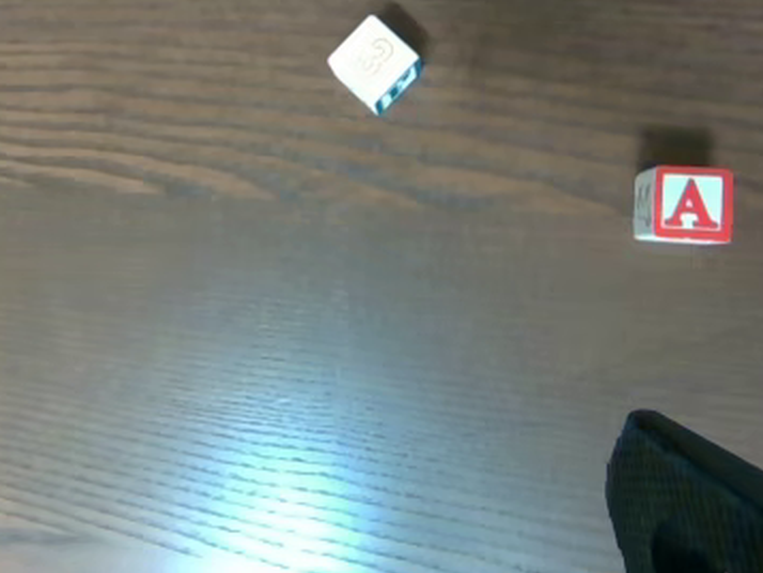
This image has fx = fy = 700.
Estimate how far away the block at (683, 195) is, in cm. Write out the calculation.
Physical span ~ 3.1 cm
Edges: (683, 167), (683, 242)
Apparent span = 242 - 167 = 75 px
Depth = focal length * physical span / apparent span = 700 * 3.1 / 75 = 28.9 cm
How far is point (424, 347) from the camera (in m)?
0.330
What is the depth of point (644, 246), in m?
0.312
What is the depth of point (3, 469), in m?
0.373
